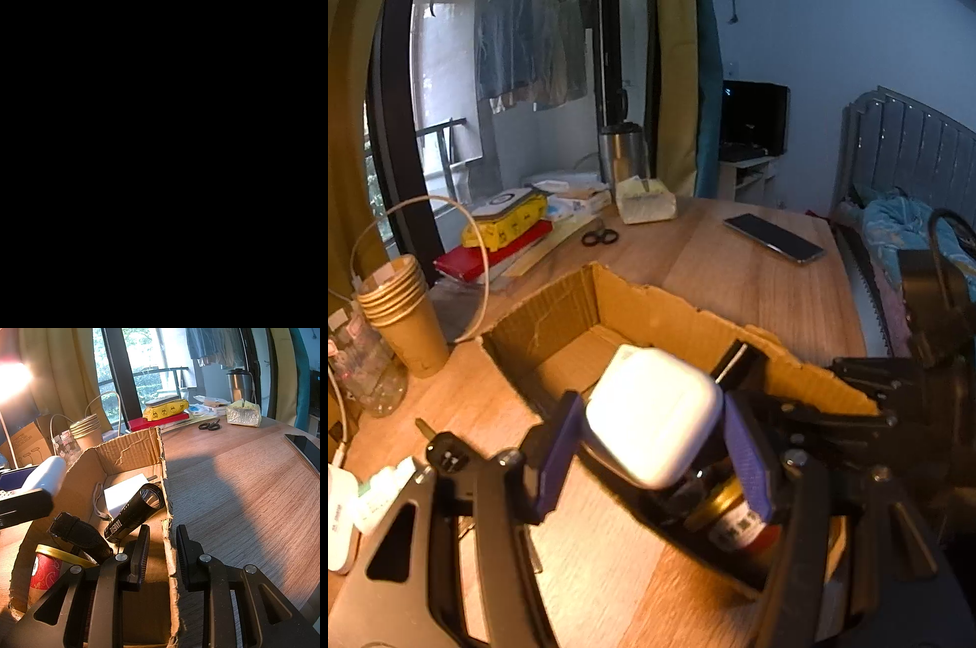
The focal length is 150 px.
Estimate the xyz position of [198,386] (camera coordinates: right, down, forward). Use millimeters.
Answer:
(561, -1483, 1812)

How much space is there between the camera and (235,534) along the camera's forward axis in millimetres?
132

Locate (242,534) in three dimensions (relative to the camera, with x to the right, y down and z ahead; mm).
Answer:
(82, 46, 129)

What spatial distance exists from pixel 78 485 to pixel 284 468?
12.47 inches

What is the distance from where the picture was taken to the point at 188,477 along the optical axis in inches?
8.67

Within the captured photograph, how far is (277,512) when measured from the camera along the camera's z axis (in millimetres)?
134

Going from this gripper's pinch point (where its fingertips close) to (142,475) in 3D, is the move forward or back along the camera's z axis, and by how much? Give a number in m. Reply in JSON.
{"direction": "forward", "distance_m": 0.064}

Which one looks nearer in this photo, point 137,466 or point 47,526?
point 47,526

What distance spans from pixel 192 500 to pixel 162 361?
8.301 feet

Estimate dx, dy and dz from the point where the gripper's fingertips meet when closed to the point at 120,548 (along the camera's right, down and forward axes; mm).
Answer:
(-45, 26, 16)

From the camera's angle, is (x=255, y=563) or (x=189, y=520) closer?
(x=255, y=563)

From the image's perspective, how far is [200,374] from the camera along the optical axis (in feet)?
5.541

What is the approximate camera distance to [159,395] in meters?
2.062

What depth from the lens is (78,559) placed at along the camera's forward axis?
0.085m

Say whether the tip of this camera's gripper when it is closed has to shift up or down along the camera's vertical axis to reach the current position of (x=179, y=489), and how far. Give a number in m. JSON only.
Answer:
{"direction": "up", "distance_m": 0.035}

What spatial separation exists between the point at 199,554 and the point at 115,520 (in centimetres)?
7.7

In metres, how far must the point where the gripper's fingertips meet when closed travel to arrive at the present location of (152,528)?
0.033

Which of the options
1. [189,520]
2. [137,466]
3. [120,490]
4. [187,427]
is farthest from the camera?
[187,427]

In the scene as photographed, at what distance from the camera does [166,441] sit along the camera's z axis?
346 millimetres

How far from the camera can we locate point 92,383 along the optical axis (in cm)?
35.6

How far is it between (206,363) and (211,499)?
1.792 meters

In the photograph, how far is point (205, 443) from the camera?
0.300 metres

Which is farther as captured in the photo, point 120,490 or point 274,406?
point 274,406

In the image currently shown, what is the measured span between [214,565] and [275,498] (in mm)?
144

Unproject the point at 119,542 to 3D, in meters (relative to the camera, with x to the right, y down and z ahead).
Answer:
(-0.044, 0.057, 0.149)

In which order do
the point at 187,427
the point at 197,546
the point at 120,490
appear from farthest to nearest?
1. the point at 187,427
2. the point at 120,490
3. the point at 197,546
